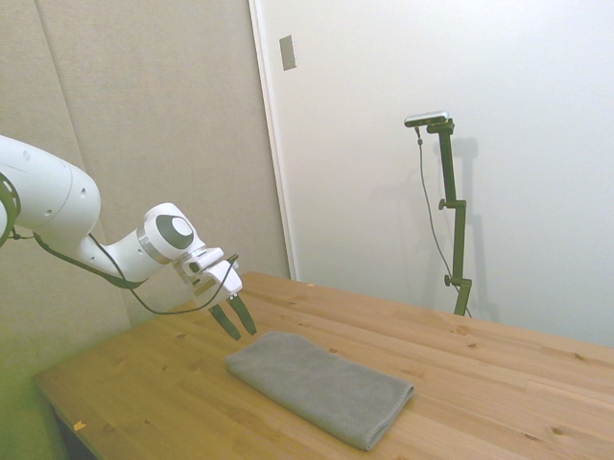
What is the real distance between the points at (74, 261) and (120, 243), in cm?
10.9
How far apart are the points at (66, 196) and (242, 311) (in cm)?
42.1
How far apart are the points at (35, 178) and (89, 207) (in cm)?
8.7
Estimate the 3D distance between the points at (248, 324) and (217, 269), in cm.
14.4
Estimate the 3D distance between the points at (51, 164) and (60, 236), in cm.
11.4
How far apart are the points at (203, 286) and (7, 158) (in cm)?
47.0
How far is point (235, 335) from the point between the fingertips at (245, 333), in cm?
4.1
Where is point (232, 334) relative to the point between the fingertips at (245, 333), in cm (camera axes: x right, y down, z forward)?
-3.3, 0.9, 2.5
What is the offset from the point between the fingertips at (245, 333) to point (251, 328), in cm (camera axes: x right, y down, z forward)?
2.1, -2.3, -3.8
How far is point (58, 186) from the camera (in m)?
0.512
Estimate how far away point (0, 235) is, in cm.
40.5
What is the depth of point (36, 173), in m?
0.488
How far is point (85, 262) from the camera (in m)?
0.667
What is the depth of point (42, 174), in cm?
49.4
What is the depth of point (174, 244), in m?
0.739
